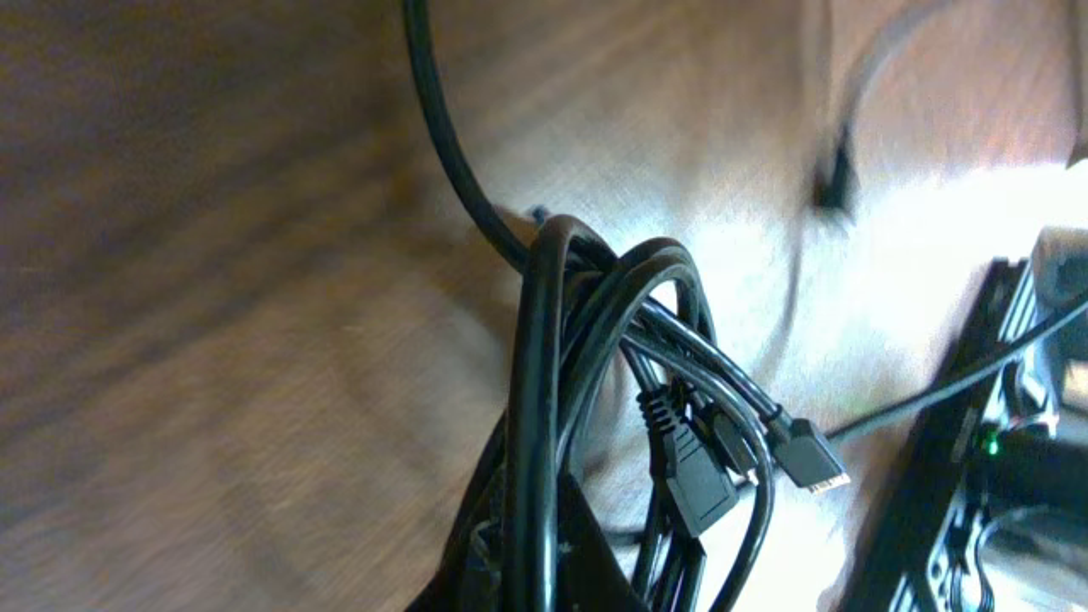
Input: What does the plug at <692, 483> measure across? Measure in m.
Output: about 0.018 meters
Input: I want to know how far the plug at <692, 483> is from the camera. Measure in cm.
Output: about 16.4 centimeters
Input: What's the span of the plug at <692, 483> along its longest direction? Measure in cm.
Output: about 4.4 centimeters
